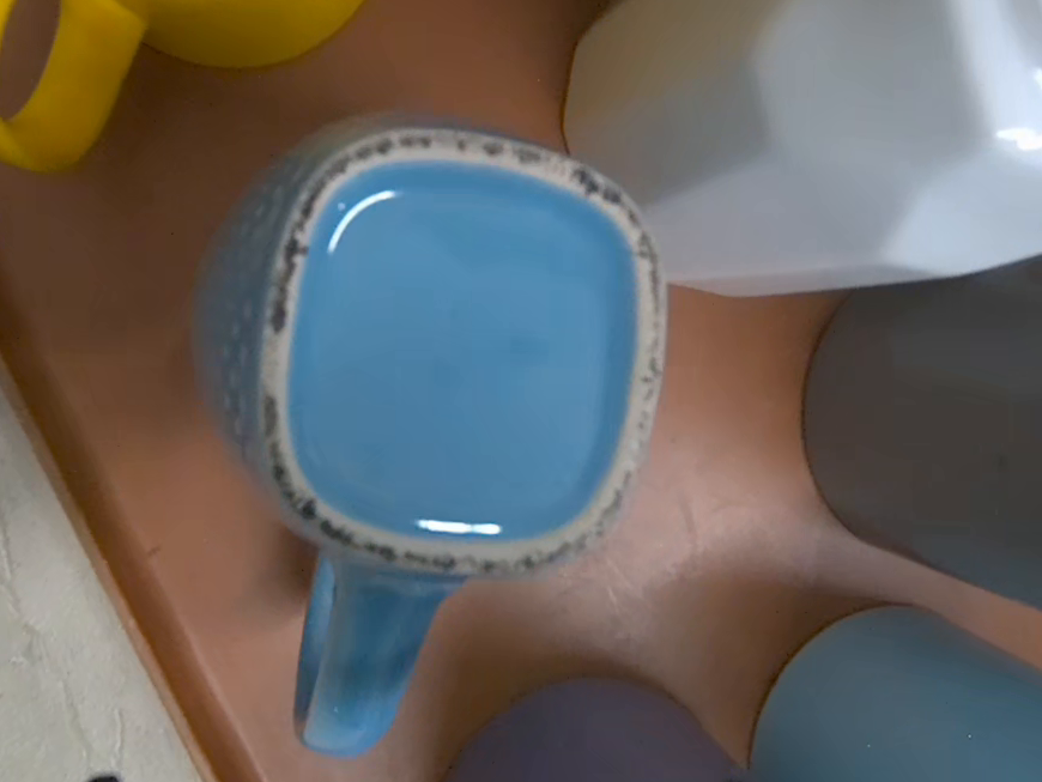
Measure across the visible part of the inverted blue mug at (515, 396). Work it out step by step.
True span ≈ 5.3 cm
Opposite edges: (249, 468), (662, 357)
Span in pixels = √((662 − 249)² + (468 − 357)²) = 428 px
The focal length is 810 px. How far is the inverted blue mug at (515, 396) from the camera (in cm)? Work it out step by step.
Distance = focal length × true span ÷ span in pixels = 810 × 5.3 ÷ 428 = 10.0 cm
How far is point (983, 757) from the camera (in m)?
0.172
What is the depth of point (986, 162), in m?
0.109
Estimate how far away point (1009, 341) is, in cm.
16.5
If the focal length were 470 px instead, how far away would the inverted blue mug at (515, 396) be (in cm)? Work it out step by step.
Distance = focal length × true span ÷ span in pixels = 470 × 5.3 ÷ 428 = 5.8 cm
